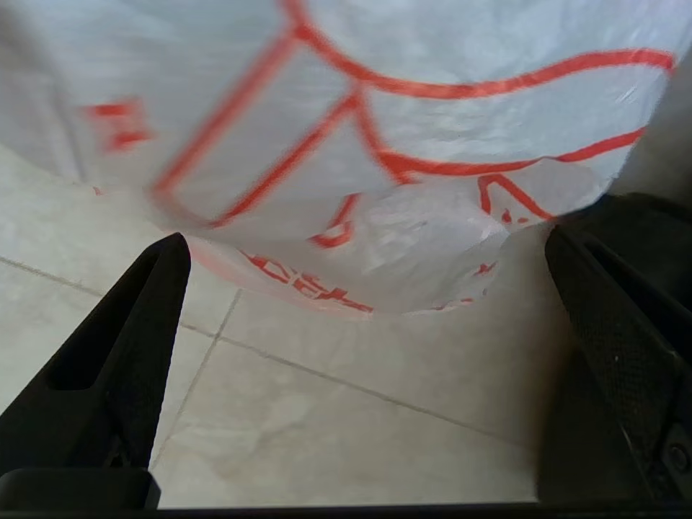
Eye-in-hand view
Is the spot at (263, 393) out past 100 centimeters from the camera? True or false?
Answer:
False.
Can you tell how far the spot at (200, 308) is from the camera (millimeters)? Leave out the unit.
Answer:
386
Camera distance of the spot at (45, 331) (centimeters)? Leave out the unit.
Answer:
35.9
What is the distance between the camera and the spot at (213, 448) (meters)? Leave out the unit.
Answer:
0.425
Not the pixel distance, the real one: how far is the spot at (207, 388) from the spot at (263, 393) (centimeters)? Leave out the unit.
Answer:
5.0
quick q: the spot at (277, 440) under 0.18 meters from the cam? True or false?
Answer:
False.
